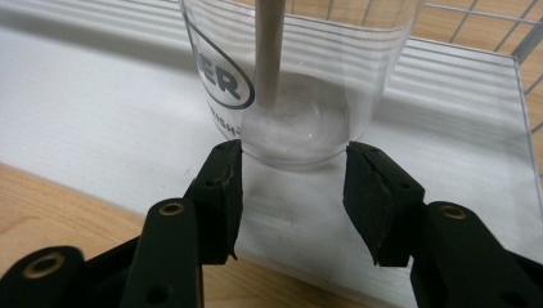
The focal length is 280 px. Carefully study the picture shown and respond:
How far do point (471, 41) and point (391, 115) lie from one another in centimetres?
11.0

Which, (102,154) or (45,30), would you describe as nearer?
(102,154)

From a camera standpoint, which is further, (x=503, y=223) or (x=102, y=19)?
(x=102, y=19)

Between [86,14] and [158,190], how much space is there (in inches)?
6.42

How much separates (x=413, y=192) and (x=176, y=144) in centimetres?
9.4

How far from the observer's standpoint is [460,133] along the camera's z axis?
132mm

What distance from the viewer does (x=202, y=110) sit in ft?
0.468

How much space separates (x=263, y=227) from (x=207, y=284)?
0.038 meters

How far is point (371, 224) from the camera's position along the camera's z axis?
8.2 centimetres

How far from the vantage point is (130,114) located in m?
0.142

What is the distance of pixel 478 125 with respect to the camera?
13.5 cm

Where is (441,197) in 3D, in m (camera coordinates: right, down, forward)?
(0.070, 0.018, 0.114)

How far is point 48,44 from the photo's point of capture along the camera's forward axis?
0.175 m

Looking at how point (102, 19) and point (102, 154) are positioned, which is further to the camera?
point (102, 19)

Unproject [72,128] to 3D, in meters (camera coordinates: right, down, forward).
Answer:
(-0.099, -0.013, 0.138)

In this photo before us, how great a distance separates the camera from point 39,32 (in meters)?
0.181

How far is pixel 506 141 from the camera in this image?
13.0 cm

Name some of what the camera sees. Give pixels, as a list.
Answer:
- pale stick (269, 53)
- clear cup (301, 77)
